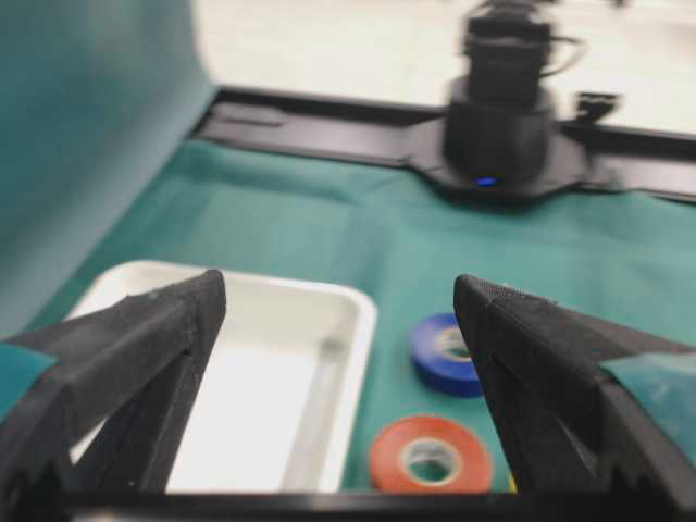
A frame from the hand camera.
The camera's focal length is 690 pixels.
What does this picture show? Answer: Two black gripper fingers reach over a teal-covered surface holding a white tray, a blue ring-shaped roll and a red one, with a black robot-like base in the background.
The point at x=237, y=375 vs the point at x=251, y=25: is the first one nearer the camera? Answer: Yes
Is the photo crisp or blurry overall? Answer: Somewhat blurry
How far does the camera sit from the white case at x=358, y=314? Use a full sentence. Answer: In this image, the depth of the white case at x=358, y=314 is roughly 54.4 cm.
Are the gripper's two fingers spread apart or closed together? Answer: The two fingers are spread apart.
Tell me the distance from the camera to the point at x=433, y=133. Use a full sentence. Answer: The camera sees the point at x=433, y=133 at a depth of 85.8 cm.
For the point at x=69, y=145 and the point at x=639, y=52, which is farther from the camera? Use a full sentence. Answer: In terms of distance to the camera, between the point at x=69, y=145 and the point at x=639, y=52 the larger belongs to the point at x=639, y=52.
